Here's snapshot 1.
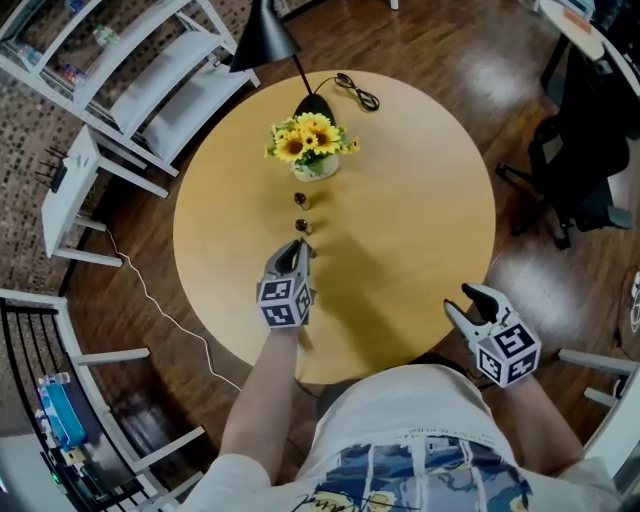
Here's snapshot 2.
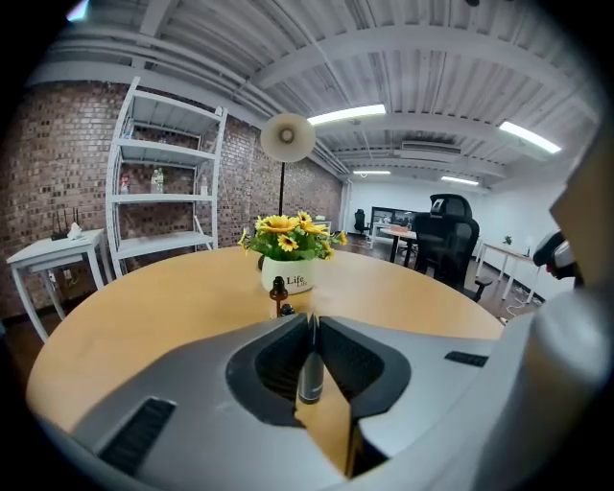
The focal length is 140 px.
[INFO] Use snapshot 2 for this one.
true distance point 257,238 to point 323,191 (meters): 4.67
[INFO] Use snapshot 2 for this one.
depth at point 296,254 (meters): 0.29
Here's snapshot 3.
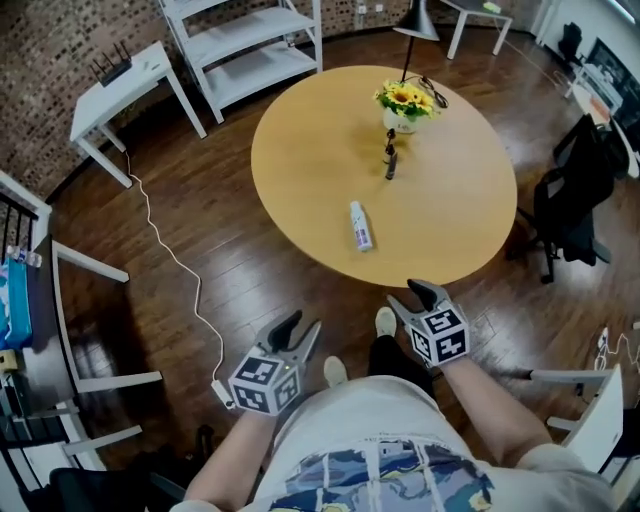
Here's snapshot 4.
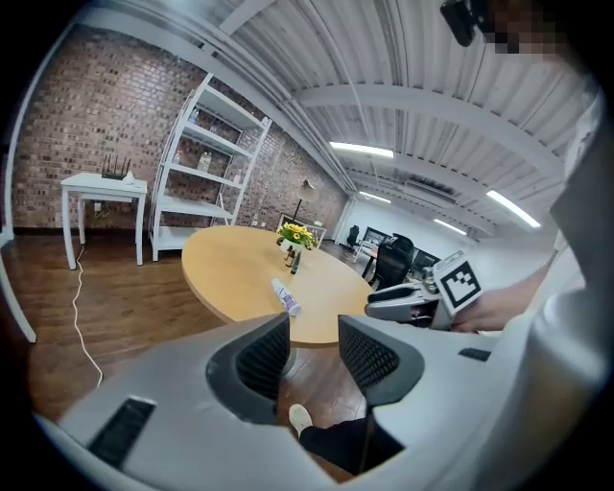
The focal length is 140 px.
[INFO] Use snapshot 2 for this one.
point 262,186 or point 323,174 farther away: point 323,174
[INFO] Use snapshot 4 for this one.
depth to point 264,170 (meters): 2.60
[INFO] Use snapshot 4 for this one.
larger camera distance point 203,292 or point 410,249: point 410,249
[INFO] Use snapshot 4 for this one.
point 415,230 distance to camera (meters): 4.74
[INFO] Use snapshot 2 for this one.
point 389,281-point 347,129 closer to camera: point 389,281
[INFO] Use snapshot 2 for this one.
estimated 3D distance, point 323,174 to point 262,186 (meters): 2.60
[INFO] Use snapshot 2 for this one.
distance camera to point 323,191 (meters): 4.63
